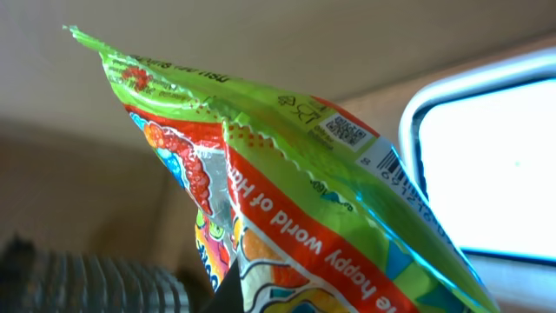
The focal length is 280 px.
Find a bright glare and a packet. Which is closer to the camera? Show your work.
Bright glare: pixel (487, 134), depth ≈ 13.7 cm
Packet: pixel (315, 212), depth ≈ 5.8 cm
Depths: 5.8 < 13.7
Closer to the camera: packet
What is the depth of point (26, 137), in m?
0.648
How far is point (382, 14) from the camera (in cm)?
20.0
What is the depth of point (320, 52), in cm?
24.9
